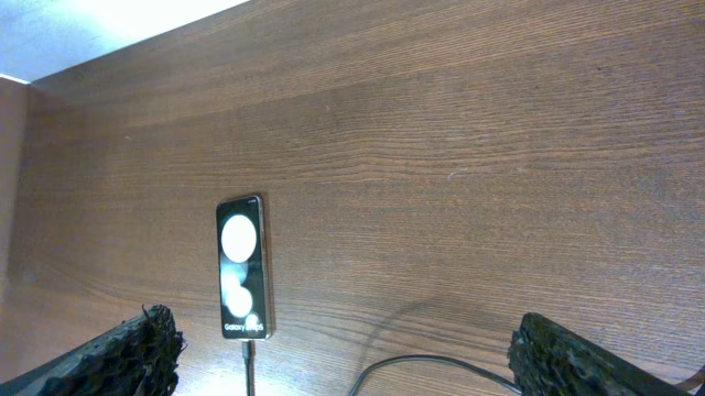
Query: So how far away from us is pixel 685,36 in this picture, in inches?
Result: 10.2 inches
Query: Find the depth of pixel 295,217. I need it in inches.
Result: 15.9 inches
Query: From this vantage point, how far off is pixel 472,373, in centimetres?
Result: 30.0 centimetres
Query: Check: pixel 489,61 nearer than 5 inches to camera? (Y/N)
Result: N
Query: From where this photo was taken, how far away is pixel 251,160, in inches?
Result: 17.5 inches
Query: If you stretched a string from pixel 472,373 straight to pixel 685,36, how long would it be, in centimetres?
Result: 30.5 centimetres
